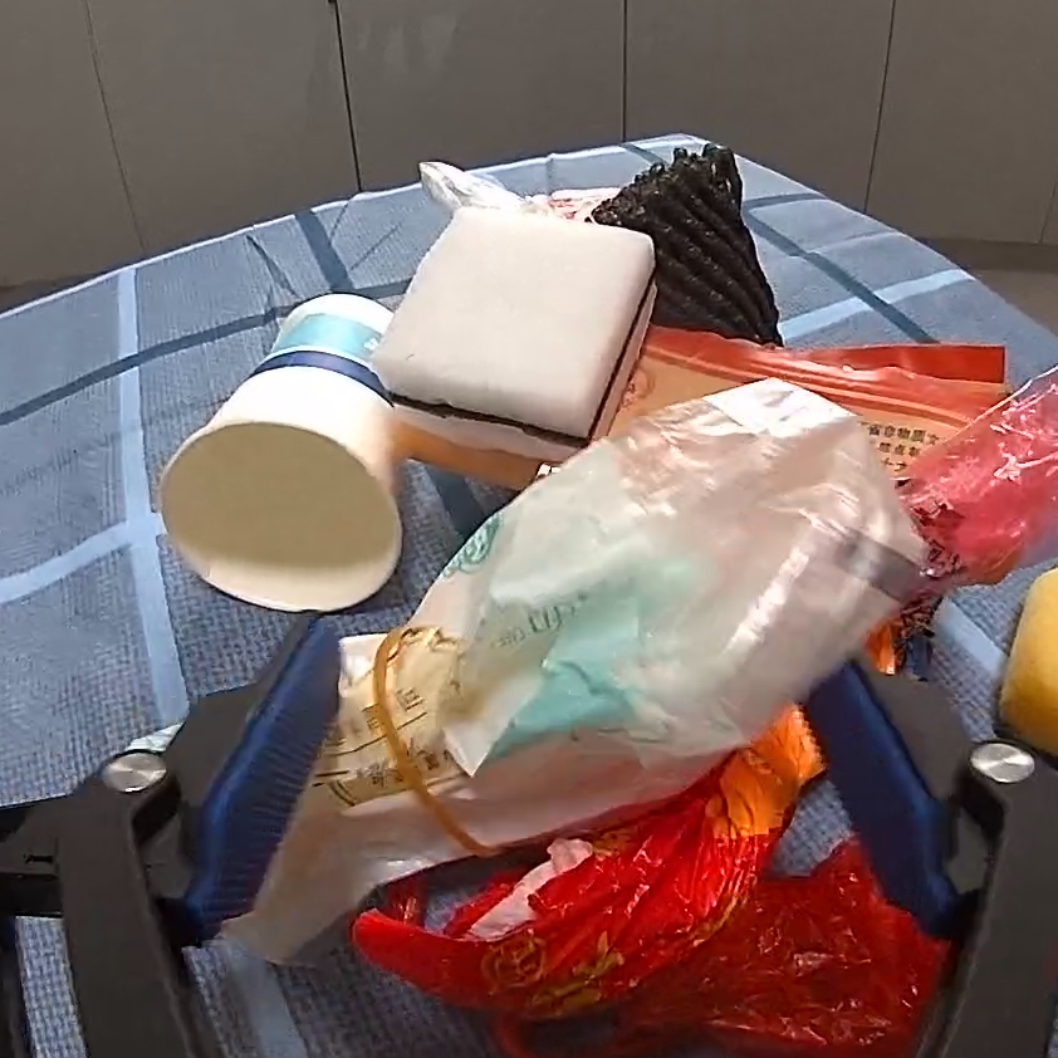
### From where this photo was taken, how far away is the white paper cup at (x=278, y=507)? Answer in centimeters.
19.2 centimeters

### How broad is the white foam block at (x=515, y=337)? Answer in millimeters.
57 millimeters

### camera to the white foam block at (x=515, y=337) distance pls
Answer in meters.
0.172 meters

